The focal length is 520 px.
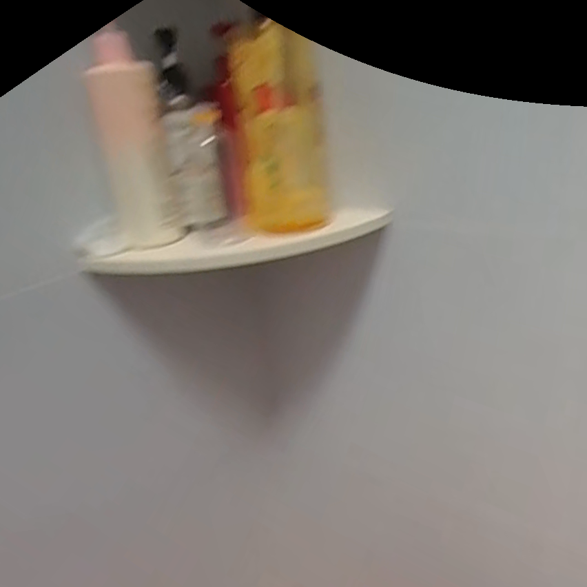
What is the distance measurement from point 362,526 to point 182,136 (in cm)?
82.7

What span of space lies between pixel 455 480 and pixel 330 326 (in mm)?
435

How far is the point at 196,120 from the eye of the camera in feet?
1.75

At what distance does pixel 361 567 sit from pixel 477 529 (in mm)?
243

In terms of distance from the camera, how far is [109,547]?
71.2cm

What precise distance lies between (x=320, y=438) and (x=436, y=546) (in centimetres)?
34.7

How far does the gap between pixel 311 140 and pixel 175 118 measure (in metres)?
0.15

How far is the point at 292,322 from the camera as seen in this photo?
0.91 meters

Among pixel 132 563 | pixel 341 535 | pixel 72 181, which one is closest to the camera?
pixel 72 181

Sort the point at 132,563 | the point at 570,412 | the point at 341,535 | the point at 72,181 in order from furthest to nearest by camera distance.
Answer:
the point at 341,535
the point at 570,412
the point at 132,563
the point at 72,181

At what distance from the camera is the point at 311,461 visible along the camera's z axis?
98.8 cm

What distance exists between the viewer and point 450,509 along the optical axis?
3.514 ft

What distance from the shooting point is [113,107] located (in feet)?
1.64

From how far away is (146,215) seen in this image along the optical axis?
556 millimetres

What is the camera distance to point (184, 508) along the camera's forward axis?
826mm

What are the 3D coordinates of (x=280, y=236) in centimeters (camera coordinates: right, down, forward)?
(-1.5, -6.2, 56.4)

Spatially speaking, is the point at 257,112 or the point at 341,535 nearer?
the point at 257,112

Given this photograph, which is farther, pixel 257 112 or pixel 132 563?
pixel 132 563

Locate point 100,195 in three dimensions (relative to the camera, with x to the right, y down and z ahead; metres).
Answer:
(-0.219, -0.112, 0.591)

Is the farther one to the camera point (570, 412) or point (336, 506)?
point (336, 506)

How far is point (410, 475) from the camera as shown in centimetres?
106.8

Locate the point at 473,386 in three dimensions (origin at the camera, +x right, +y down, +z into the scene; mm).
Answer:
(371, 191, 1070)

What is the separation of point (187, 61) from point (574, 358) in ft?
2.50
